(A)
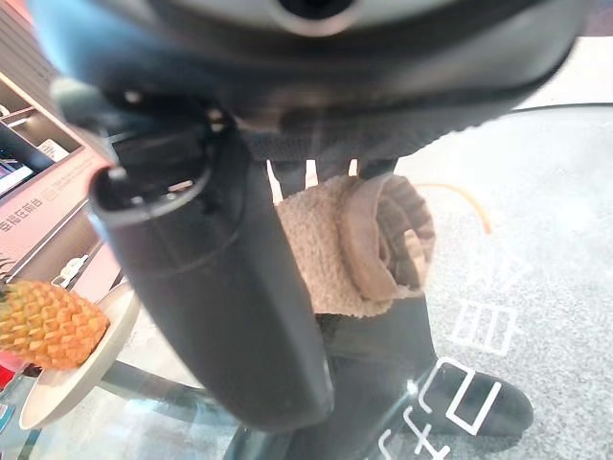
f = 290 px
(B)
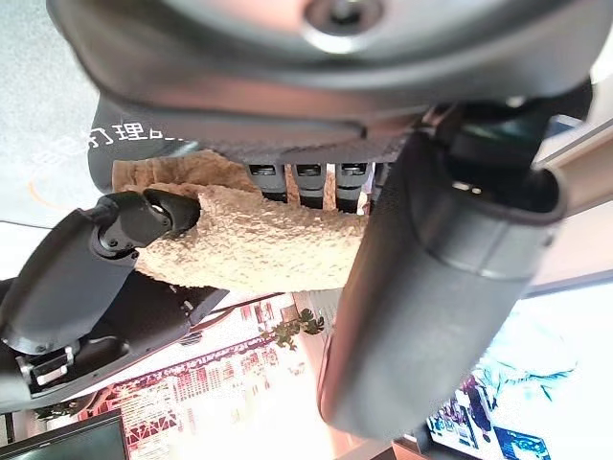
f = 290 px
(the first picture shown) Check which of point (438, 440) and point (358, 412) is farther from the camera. point (358, 412)
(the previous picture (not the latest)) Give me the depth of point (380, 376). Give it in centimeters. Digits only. 13.8
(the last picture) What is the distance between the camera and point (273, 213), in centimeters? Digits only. 13.7
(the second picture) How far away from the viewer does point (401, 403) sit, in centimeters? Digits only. 8.3
